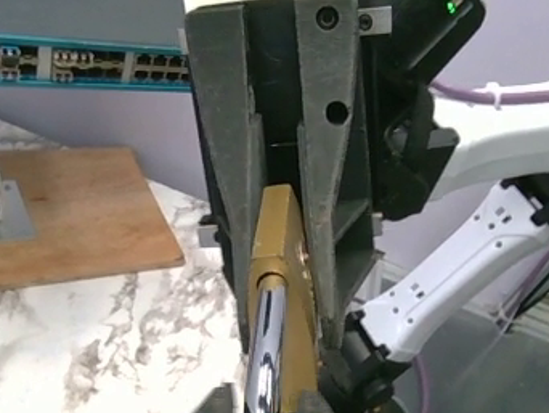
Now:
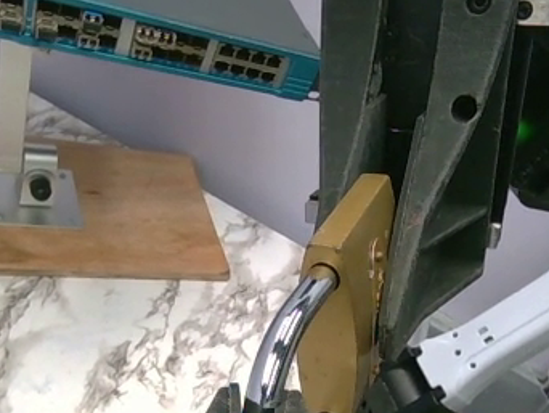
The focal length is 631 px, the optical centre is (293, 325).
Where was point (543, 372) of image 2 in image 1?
[494, 305]
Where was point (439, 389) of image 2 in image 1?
[383, 347]
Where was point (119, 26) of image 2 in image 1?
[37, 54]
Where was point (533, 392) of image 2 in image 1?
[486, 327]
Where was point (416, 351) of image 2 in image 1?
[359, 313]
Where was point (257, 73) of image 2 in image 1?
[176, 75]
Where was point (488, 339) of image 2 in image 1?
[420, 295]
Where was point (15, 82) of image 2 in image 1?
out of view
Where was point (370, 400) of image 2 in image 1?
[329, 363]
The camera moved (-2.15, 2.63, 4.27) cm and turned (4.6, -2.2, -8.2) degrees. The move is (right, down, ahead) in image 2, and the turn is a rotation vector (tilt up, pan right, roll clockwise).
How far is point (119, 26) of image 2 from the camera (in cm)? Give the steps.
Match in image 1: (37, 54)
Lens distortion: small
Without the rotation = (37, 54) rotated by (-4.6, 2.2, 8.2) degrees = (108, 85)
Parallax in y = 85 - 26 = 59 px
Pixels from centre = 85 - 325 = -240 px
Depth = (focal length * move down - pixels from centre * move ahead) / parallax = (631 * 2.63 - (-240) * 4.27) / 59 = (1659.53 - (-1024.8)) / 59 = 2684.33 / 59 = 45.5 cm
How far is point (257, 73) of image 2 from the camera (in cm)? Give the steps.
Match in image 1: (176, 75)
Lens distortion: small
Without the rotation = (176, 75) rotated by (-4.6, 2.2, 8.2) degrees = (236, 121)
Parallax in y = 121 - 73 = 48 px
Pixels from centre = 121 - 325 = -204 px
Depth = (focal length * move down - pixels from centre * move ahead) / parallax = (631 * 2.63 - (-204) * 4.27) / 48 = (1659.53 - (-871.08)) / 48 = 2530.61 / 48 = 52.7 cm
